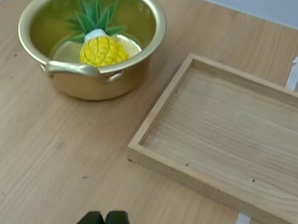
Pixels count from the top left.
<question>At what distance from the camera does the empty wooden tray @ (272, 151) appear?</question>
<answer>The distance between the lens and the empty wooden tray @ (272, 151) is 365 mm.</answer>
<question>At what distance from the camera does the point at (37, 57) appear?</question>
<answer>The distance between the lens and the point at (37, 57) is 353 mm.</answer>
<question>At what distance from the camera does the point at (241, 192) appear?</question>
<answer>The distance between the lens and the point at (241, 192) is 333 mm.</answer>
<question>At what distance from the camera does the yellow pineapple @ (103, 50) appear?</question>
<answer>The distance between the lens and the yellow pineapple @ (103, 50) is 384 mm.</answer>
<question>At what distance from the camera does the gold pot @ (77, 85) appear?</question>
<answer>The distance between the lens and the gold pot @ (77, 85) is 376 mm.</answer>
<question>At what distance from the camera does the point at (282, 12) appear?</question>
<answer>The distance between the lens and the point at (282, 12) is 501 mm.</answer>
